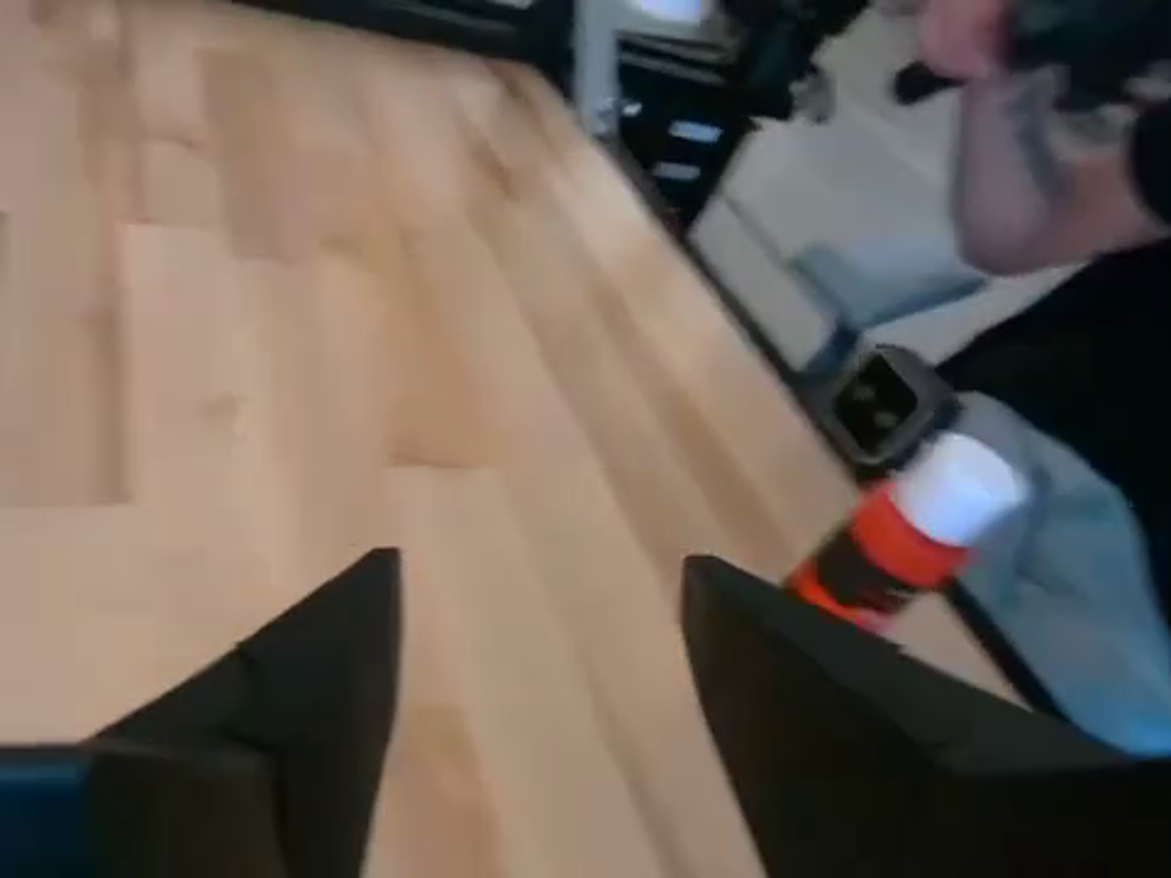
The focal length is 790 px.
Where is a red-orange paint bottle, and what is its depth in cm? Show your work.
Location: (891, 557)
Edges: (868, 495), (950, 574)
Size in the image = sqrt((950 - 868)^2 + (574 - 495)^2) = 114 px
Real size ≈ 3.3 cm
Depth = focal length * real size / size in the image = 790 * 3.3 / 114 = 22.9 cm
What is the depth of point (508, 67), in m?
0.616
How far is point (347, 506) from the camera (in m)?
0.275
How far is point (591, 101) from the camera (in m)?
0.583
